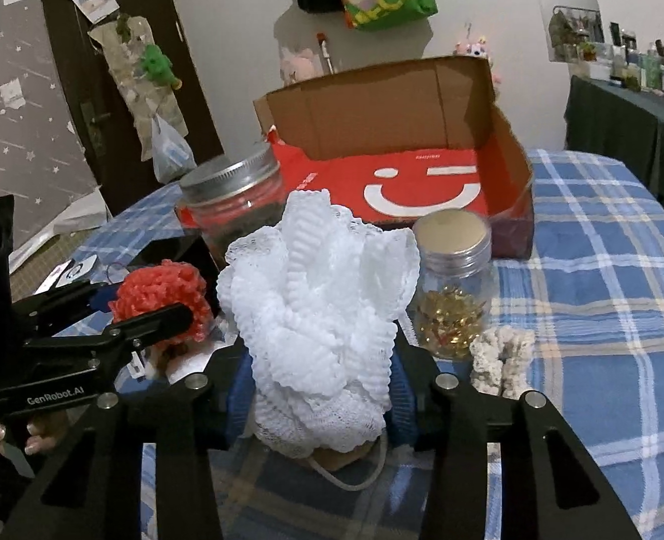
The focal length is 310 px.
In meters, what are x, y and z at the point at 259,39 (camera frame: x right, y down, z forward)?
(-0.340, -1.097, 1.151)

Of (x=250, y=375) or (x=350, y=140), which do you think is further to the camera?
(x=350, y=140)

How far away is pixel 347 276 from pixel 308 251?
1.4cm

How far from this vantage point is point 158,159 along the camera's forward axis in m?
1.193

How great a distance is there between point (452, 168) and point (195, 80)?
1.649 metres

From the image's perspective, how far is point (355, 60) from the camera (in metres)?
1.097

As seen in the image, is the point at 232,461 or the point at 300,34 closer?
the point at 232,461

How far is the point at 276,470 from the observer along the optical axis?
0.453ft

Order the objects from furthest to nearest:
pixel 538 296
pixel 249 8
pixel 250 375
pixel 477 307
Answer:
pixel 249 8
pixel 538 296
pixel 477 307
pixel 250 375

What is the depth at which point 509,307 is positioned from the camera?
0.596 feet

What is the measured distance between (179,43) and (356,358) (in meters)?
1.883

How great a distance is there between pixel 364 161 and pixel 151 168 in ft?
4.110

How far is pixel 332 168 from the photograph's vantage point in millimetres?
452

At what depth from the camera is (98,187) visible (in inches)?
38.37

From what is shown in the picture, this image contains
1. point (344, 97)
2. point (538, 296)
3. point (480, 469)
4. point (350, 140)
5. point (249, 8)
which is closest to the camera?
point (480, 469)

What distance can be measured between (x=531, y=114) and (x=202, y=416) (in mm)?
1403

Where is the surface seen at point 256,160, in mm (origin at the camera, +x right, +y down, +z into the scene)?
(-37, -53, 141)

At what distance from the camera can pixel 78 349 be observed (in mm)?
110

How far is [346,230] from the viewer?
0.325 feet

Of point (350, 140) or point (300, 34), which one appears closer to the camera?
point (350, 140)

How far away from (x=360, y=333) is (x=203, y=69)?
6.040 feet

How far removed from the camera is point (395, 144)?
436mm

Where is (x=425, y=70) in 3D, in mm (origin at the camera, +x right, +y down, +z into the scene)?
(132, -270, 347)
